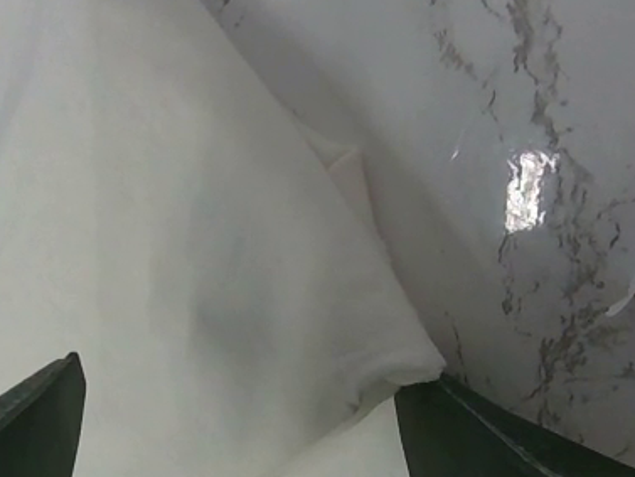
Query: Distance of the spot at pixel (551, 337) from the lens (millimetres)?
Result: ~133 millimetres
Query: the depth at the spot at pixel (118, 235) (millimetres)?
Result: ~173 millimetres
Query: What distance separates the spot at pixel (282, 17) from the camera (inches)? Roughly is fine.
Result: ~6 inches
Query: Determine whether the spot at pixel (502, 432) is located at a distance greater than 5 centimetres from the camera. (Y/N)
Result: Y
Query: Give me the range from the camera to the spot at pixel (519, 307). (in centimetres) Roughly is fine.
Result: ~14 centimetres
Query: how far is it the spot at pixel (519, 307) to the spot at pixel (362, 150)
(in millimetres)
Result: ~48 millimetres
